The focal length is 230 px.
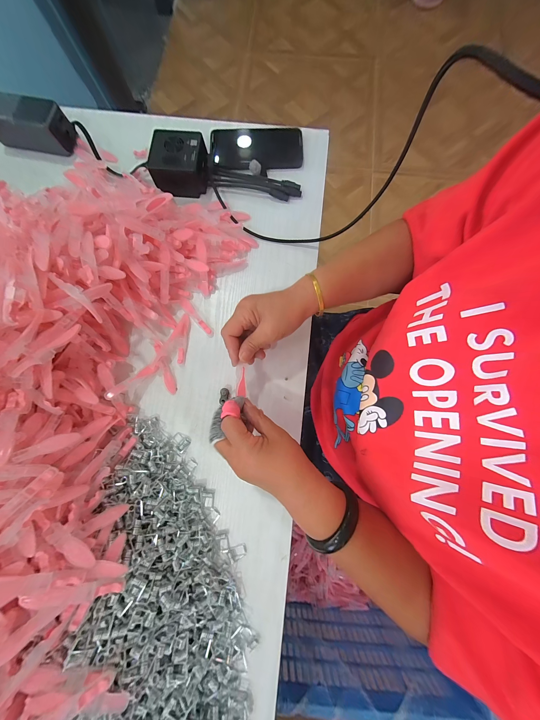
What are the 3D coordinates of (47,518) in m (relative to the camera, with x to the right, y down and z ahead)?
(-0.221, 0.157, 0.228)

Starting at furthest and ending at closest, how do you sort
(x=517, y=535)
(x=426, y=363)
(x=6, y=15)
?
(x=6, y=15) > (x=426, y=363) > (x=517, y=535)

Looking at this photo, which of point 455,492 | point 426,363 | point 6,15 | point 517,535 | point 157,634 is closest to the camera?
point 517,535

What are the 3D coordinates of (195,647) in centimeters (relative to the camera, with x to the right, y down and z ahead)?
(-8.5, 32.6, 26.0)

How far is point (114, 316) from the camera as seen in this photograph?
0.34 m

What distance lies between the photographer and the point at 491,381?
0.583ft

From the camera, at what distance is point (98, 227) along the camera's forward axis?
0.30m

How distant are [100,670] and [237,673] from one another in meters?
0.15

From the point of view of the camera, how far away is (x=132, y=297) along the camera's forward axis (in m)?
0.33

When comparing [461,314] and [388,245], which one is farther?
[388,245]

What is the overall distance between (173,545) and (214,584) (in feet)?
0.22

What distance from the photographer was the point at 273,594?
287mm

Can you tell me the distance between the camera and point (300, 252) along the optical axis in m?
0.37

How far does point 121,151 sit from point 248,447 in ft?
1.76

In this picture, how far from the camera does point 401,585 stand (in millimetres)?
218

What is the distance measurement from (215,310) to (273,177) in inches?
9.94

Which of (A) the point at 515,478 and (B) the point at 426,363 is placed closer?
(A) the point at 515,478

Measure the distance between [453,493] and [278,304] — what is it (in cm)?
22.9

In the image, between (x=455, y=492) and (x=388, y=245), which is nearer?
(x=455, y=492)

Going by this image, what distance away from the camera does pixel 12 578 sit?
0.20 m

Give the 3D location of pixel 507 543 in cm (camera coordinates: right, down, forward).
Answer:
(15.2, 11.8, 14.7)

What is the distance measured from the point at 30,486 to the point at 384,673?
3.180 feet

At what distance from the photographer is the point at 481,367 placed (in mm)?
188
